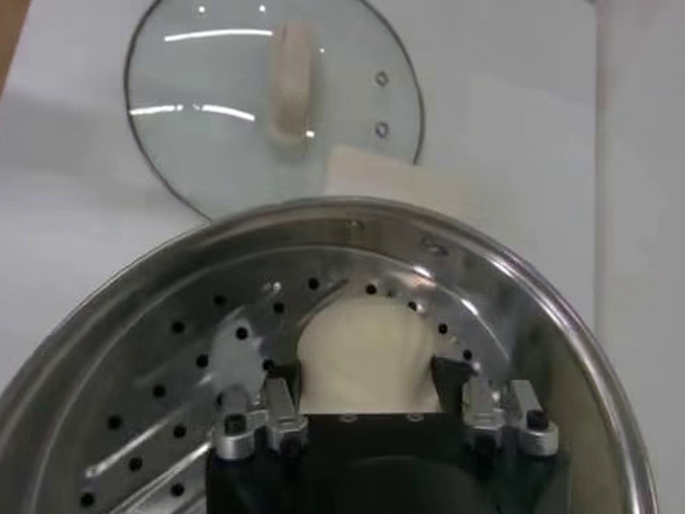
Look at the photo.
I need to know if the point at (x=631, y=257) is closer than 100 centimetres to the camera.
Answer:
yes
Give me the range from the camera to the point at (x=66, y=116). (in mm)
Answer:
It's about 402 millimetres away.
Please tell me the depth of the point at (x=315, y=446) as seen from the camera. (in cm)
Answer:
Depth: 14.9 centimetres.
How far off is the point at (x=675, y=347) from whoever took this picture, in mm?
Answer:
It's about 450 millimetres away.
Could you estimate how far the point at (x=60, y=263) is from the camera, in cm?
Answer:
37.6 centimetres or so.
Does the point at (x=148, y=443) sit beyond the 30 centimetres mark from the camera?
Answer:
no
